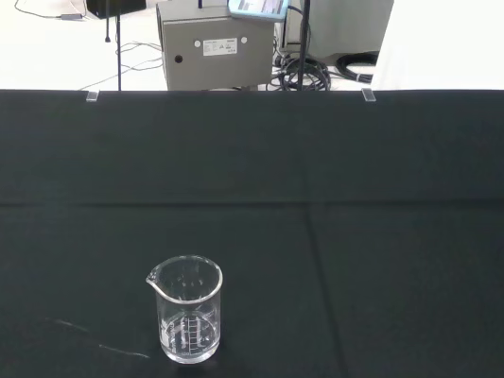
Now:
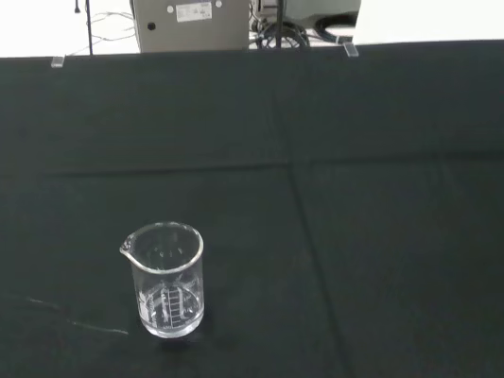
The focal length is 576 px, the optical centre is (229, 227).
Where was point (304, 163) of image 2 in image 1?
[319, 203]
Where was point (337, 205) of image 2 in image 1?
[348, 245]
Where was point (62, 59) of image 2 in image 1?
[96, 94]
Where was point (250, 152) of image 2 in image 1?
[268, 190]
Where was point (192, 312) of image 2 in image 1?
[208, 340]
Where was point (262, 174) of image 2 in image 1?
[279, 212]
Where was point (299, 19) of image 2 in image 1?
[321, 57]
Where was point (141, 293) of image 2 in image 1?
[163, 320]
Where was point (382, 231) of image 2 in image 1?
[390, 272]
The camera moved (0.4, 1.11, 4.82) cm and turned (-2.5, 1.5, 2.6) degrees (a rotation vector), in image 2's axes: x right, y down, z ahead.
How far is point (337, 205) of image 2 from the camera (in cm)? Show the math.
Match in image 1: (348, 245)
Lens distortion: small
With the camera's turn undone = (348, 245) rotated by (2.5, -1.5, -2.6) degrees = (332, 215)
Shift in y = 215 - 205 = 10 px
Pixels from centre = 215 - 227 = -12 px
Depth = (focal length * move down - pixels from centre * move ahead) / shift = (576 * 1.11 - (-12) * 4.82) / 10 = (639.36 - (-57.84)) / 10 = 697.2 / 10 = 69.7 cm
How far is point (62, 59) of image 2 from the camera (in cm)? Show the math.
Match in image 1: (96, 94)
Lens distortion: small
With the camera's turn undone = (96, 94) rotated by (2.5, -1.5, -2.6) degrees = (72, 73)
Shift in y = 73 - 59 = 14 px
Pixels from centre = 73 - 227 = -154 px
Depth = (focal length * move down - pixels from centre * move ahead) / shift = (576 * 1.11 - (-154) * 4.82) / 14 = (639.36 - (-742.28)) / 14 = 1381.64 / 14 = 98.7 cm
